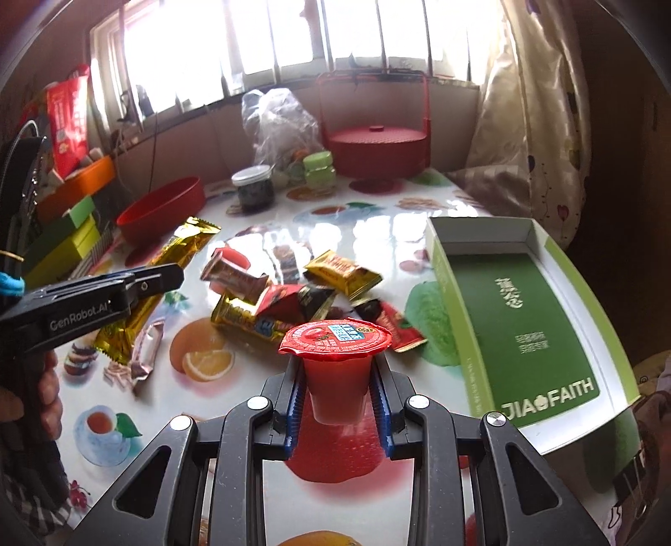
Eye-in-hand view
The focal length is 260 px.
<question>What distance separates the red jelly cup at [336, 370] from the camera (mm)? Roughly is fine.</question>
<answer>95 mm.</answer>
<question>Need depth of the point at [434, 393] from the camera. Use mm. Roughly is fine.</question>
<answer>161 mm.</answer>
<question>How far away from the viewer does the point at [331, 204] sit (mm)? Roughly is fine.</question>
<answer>390 mm.</answer>
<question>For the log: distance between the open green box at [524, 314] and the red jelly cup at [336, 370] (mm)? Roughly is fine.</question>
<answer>198 mm.</answer>
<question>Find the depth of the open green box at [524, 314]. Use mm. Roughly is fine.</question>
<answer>189 mm.</answer>
